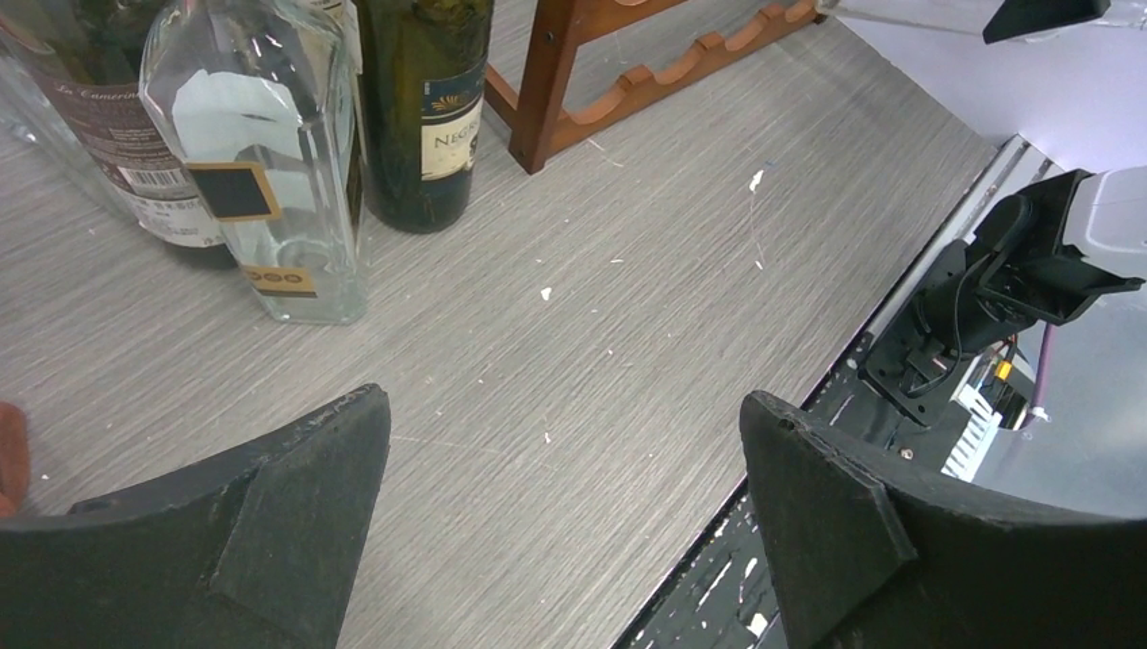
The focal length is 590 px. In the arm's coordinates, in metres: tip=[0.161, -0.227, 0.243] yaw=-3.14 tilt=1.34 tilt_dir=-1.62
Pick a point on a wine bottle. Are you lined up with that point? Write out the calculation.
Wine bottle: pixel (424, 37)
Spot straight below the gripper: (482, 526)
Offset right in the picture ≈ -0.057 m
Offset up in the picture ≈ 0.197 m
Picture right, in the arm's axes = (cos(yaw), sin(yaw)) = (cos(-3.14), sin(-3.14)) = (-1.000, -0.002)
Picture up, in the arm's axes = (-sin(yaw), cos(yaw)) = (0.002, -1.000)
Move = offset right × picture right + offset up × picture up = -0.057 × (-1.000, -0.002) + 0.197 × (0.002, -1.000) = (0.057, -0.197) m
Target = tip + move = (0.161, -0.227) + (0.057, -0.197) = (0.218, -0.424) m
Distance to move = √(0.057² + (-0.197)²) = 0.205 m
Lined up (within 0.02 m)? 0.205 ≥ 0.02, so no
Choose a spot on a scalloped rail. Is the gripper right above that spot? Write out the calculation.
Scalloped rail: pixel (643, 87)
Spot straight below the gripper: (482, 526)
Offset right in the picture ≈ 0.108 m
Offset up in the picture ≈ 0.353 m
Picture right, in the arm's axes = (cos(yaw), sin(yaw)) = (cos(-3.14), sin(-3.14)) = (-1.000, -0.002)
Picture up, in the arm's axes = (-sin(yaw), cos(yaw)) = (0.002, -1.000)
Move = offset right × picture right + offset up × picture up = 0.108 × (-1.000, -0.002) + 0.353 × (0.002, -1.000) = (-0.107, -0.353) m
Target = tip + move = (0.161, -0.227) + (-0.107, -0.353) = (0.054, -0.580) m
Distance to move = √((-0.107)² + (-0.353)²) = 0.369 m
Lined up (within 0.02 m)? 0.369 ≥ 0.02, so no
